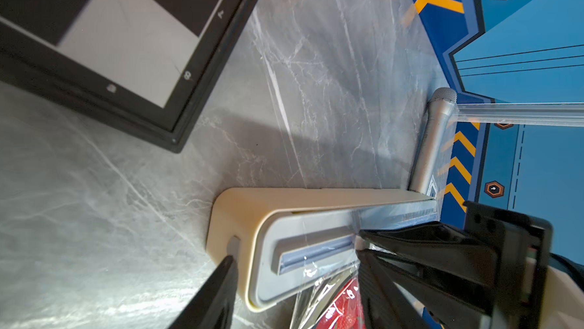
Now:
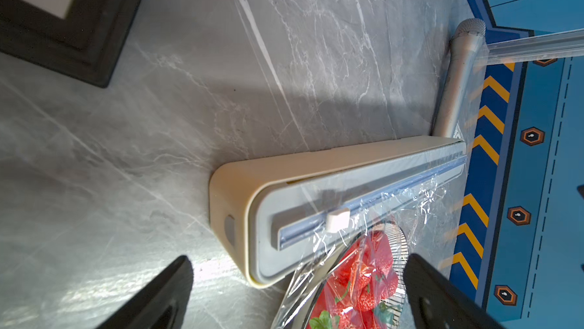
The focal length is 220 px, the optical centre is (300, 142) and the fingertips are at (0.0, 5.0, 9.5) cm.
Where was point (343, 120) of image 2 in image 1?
[339, 170]
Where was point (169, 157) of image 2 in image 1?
[198, 202]
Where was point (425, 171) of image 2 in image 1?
[402, 221]
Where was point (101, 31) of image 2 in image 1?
[186, 115]
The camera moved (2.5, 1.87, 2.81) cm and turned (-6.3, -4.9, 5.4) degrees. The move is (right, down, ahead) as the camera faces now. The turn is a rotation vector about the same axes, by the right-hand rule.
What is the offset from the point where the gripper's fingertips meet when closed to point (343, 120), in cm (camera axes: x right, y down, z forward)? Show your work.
Match in image 1: (339, 170)
Lens distortion: small, but non-square pixels can throw off triangulation
Depth ≈ 23.3 cm
Right of the camera ≈ 4.6 cm
Down from the camera ≈ -2.1 cm
From the fingertips = (right, down, depth) - fingertips = (4.6, -2.1, 23.3) - (0.0, 5.0, 9.5) = (4.6, -7.1, 13.8) cm
If I closed now, would that point be between the fingertips? no
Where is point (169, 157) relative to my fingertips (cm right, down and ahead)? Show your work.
Match in image 1: (198, 202)
Lens distortion: small
With the camera's turn undone = (198, 202) rotated by (6.3, 4.9, -5.4) degrees = (227, 183)
Shift in x = 227 - 169 = 58 px
Pixels from centre = 227 - 300 = -73 px
Depth = (focal length · move right - pixels from centre · move ahead) / shift = (220 · 2.5 - (-73) · 2.81) / 58 = (550 - (-205.13)) / 58 = 755.13 / 58 = 13.0 cm
Right of the camera = (x - centre x) · depth / focal length = (169 - 300) · 13.0 / 220 = -7.7 cm
Down from the camera = (y - centre y) · depth / focal length = (157 - 142) · 13.0 / 220 = 0.9 cm
From the fingertips = (right, down, depth) - fingertips = (-7.7, 0.9, 13.0) - (0.0, 5.0, 9.5) = (-7.7, -4.1, 3.5) cm
If I closed now, would that point be between the fingertips? no
